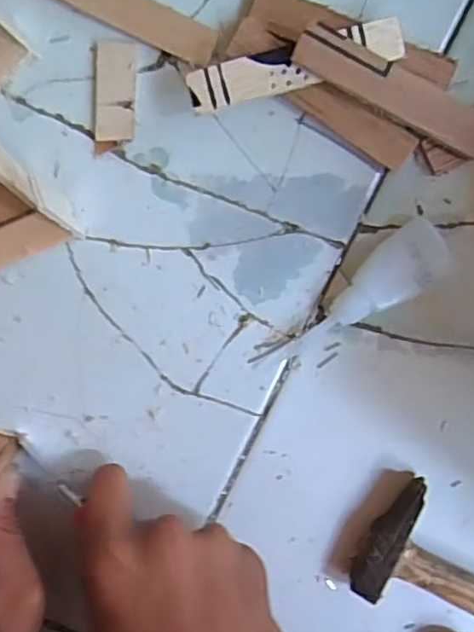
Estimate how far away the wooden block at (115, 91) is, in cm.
29.8
